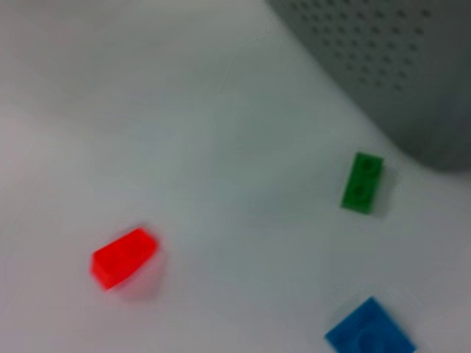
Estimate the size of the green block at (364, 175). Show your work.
True size ≈ 3.2 cm
Edge pixels: (355, 210), (370, 155)
Apparent size = √((370 - 355)² + (210 - 155)²) = 57 px
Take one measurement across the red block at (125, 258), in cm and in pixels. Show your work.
True size ≈ 2.1 cm
Edge pixels: (115, 241), (133, 272)
Apparent size = √((133 - 115)² + (272 - 241)²) = 36 px
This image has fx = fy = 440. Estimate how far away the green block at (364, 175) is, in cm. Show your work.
Depth = focal length · true size / apparent size = 440 · 3.2 / 57 = 24.7 cm
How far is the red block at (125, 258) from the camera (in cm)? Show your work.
Depth = focal length · true size / apparent size = 440 · 2.1 / 36 = 25.7 cm
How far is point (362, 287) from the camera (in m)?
0.238
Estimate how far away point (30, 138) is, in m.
0.297
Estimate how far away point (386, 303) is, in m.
0.234
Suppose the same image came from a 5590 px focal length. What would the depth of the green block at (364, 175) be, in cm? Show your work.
Depth = focal length · true size / apparent size = 5590 · 3.2 / 57 = 313.8 cm
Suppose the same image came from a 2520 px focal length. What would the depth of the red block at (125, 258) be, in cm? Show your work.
Depth = focal length · true size / apparent size = 2520 · 2.1 / 36 = 147.0 cm
